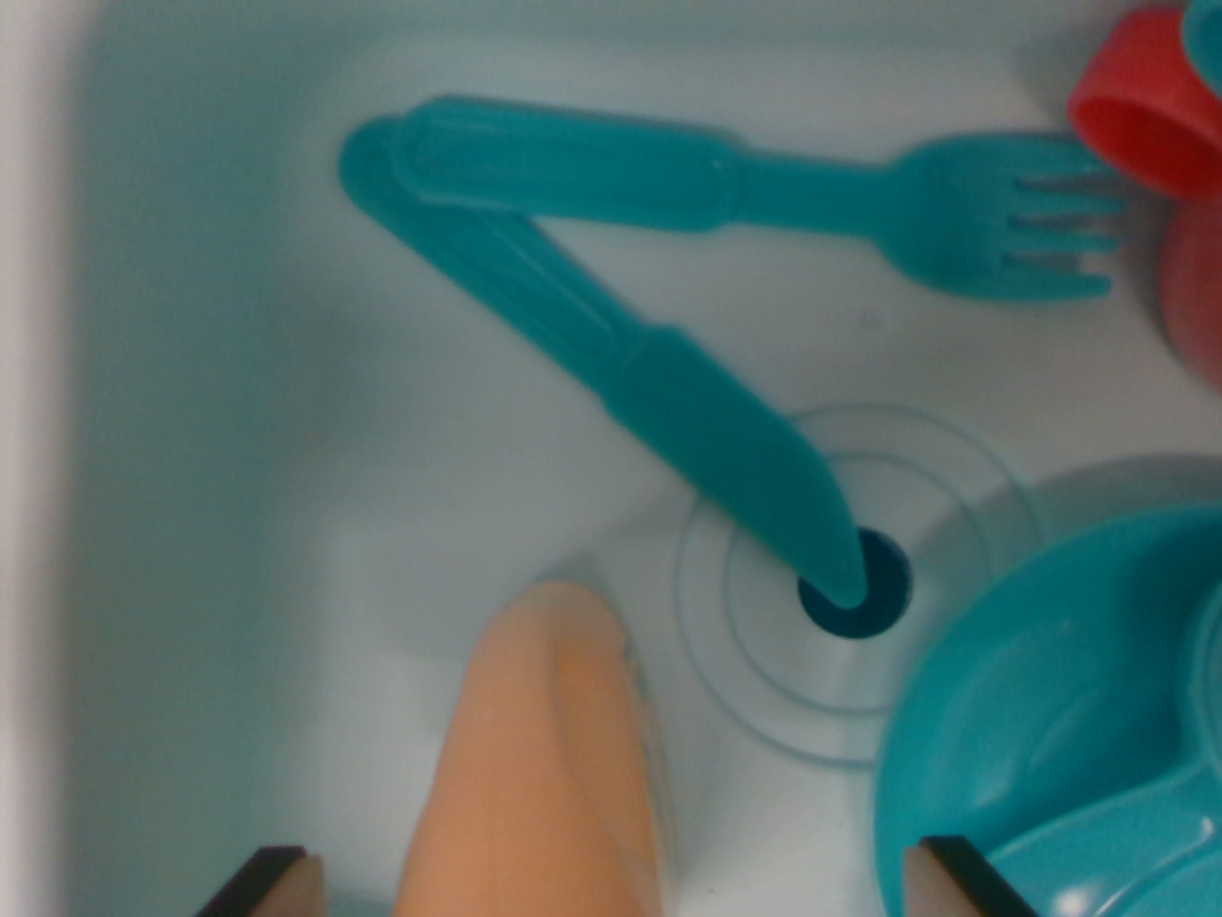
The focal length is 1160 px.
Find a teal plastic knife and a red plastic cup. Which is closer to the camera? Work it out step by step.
Teal plastic knife: pixel (631, 383), depth ≈ 18.5 cm
Red plastic cup: pixel (1146, 107), depth ≈ 15.0 cm
Comparison: 15.0 < 18.5
Answer: red plastic cup
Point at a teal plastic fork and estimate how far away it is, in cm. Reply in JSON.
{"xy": [764, 191], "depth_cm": 18.0}
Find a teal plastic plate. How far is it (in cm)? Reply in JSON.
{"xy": [1039, 707], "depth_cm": 17.6}
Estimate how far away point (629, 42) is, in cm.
17.2
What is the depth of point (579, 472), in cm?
18.7
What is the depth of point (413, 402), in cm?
18.7
